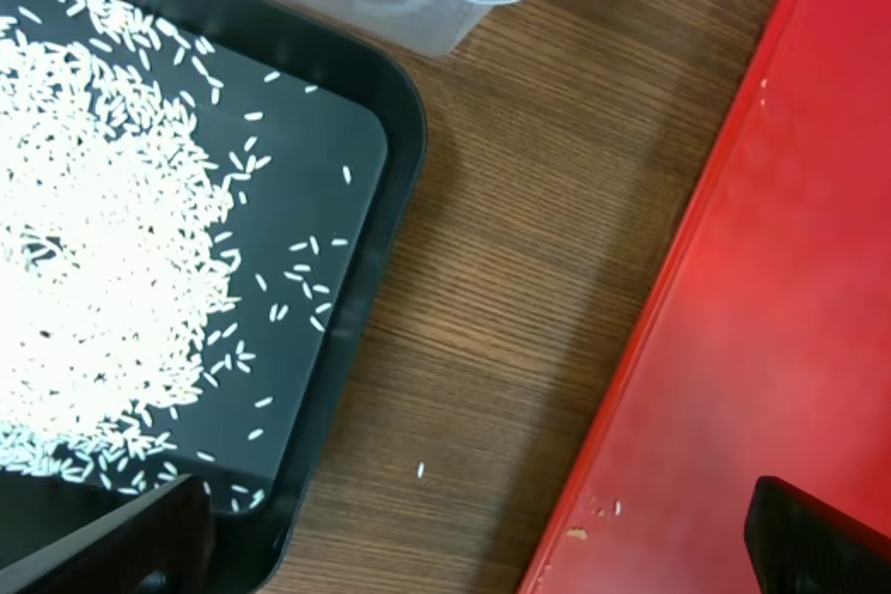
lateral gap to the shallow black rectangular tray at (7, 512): left by 0.161 metres
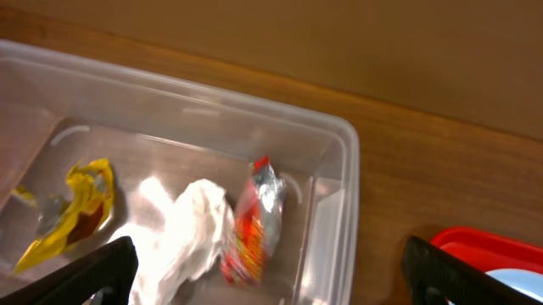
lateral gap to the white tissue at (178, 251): left by 0.077 metres
